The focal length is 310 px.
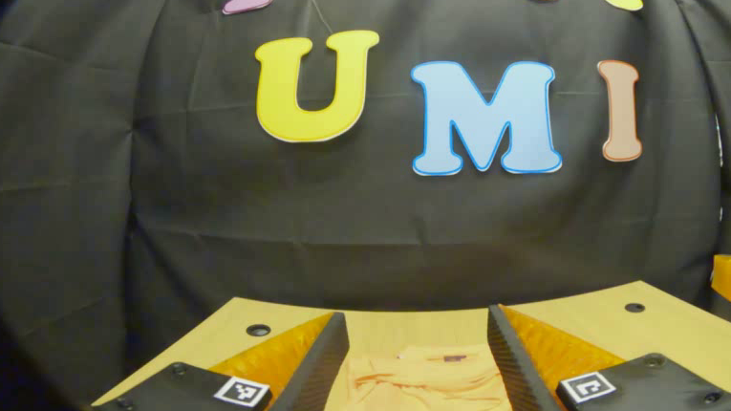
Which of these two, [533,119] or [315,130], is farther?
[315,130]

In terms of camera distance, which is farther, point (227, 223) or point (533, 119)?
point (227, 223)

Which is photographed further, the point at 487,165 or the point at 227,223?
the point at 227,223

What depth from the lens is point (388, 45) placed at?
2.403 ft

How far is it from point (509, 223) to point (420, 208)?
23.1 cm

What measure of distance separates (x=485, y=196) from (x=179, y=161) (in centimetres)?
90.2

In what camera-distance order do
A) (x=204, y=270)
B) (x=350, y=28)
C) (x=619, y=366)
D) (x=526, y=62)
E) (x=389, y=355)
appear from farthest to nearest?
(x=204, y=270) > (x=350, y=28) > (x=526, y=62) > (x=389, y=355) > (x=619, y=366)

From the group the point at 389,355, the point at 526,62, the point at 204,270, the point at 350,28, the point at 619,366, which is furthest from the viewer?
the point at 204,270

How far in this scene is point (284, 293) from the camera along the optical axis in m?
0.831

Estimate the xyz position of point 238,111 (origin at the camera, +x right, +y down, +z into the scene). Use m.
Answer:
(-0.381, -0.295, 0.799)

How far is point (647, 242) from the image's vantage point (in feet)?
2.046

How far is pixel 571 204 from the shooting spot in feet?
2.178

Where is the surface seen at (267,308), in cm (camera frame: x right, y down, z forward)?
(-27.4, 31.8, 76.2)

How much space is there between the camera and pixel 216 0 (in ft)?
2.558

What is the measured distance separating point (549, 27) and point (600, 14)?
232mm

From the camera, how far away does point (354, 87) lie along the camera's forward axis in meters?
0.758

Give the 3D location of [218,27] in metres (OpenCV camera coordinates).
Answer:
(-0.541, -0.654, 0.788)

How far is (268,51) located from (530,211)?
901 millimetres

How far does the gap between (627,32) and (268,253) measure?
1358 millimetres

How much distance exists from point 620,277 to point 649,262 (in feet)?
0.407

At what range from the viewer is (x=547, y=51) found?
0.627 m

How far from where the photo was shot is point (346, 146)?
0.773 m

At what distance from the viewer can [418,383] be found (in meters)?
0.448
